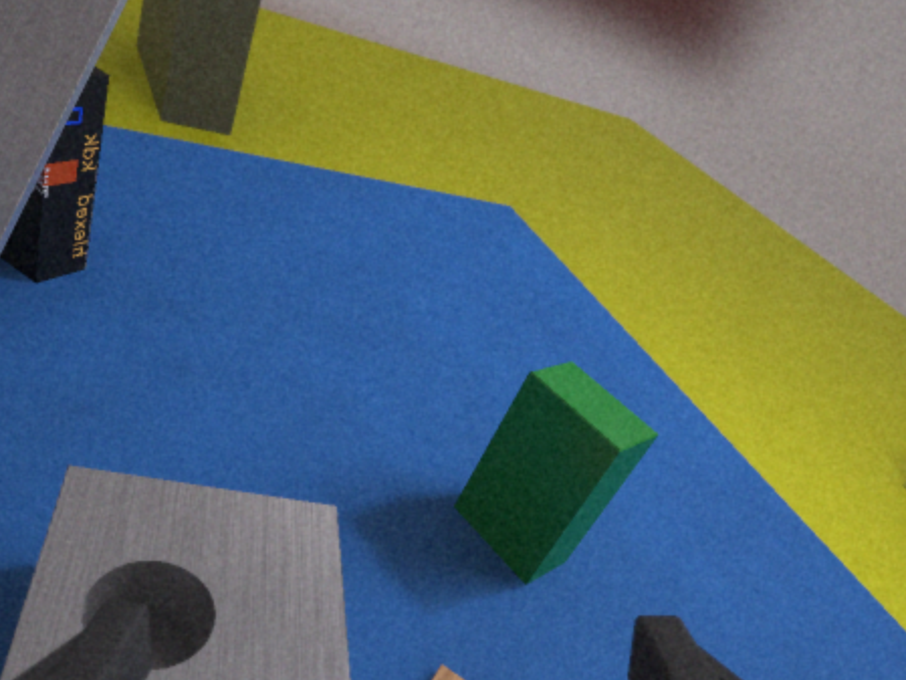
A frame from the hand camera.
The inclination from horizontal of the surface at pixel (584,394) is 0°.
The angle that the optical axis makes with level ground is 28°.
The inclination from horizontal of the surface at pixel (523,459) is 90°.
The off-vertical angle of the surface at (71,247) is 0°.
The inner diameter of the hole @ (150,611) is 3.7 cm.
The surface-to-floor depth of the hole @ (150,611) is 2.8 cm.
